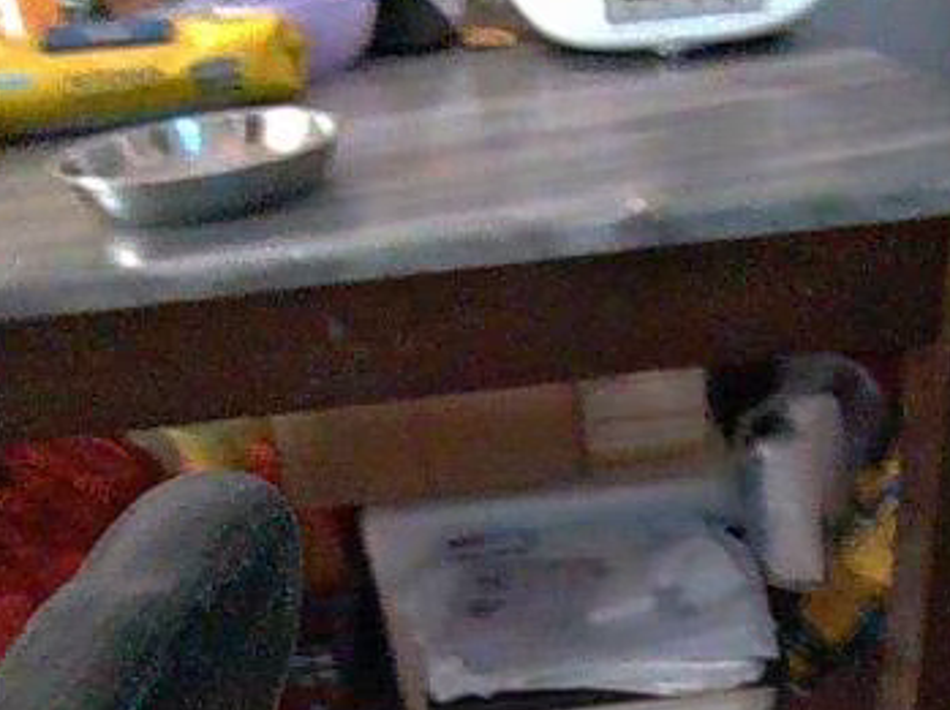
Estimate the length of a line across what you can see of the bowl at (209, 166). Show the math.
True size ≈ 12.8 cm
Edges: (75, 188), (333, 146)
Size in pixels = √((333 − 75)² + (188 − 146)²) = 261 px
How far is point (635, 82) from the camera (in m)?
0.777
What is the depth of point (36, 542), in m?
0.798
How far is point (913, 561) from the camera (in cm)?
67.0
